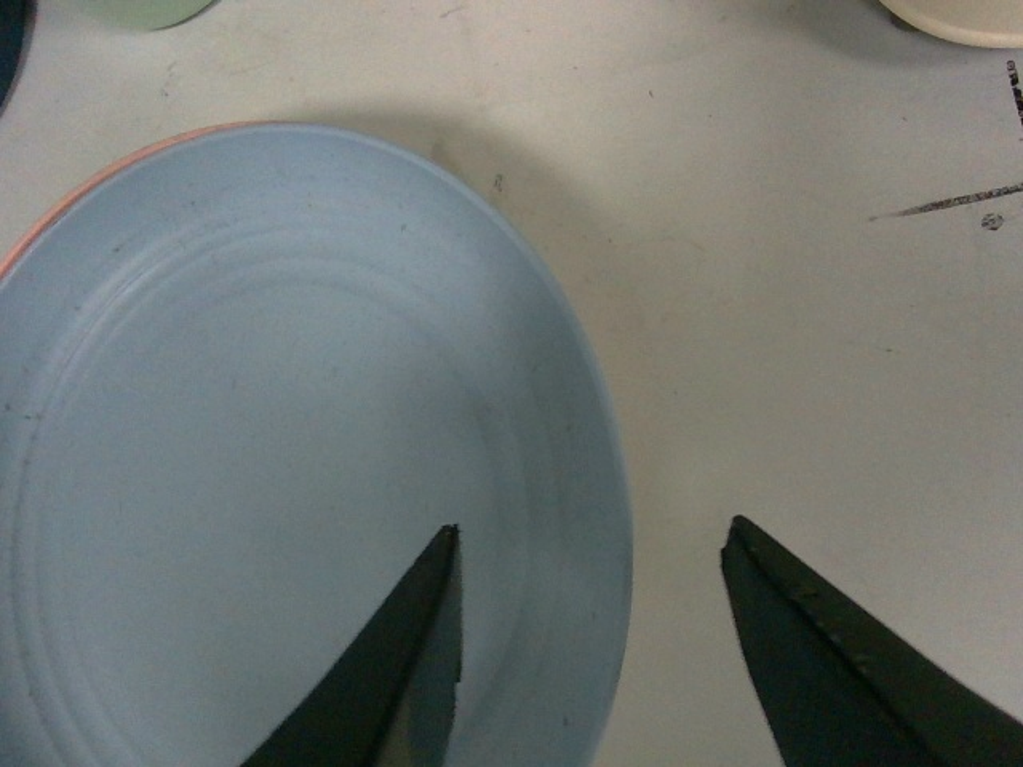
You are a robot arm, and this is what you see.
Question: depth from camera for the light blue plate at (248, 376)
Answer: 20.2 centimetres.

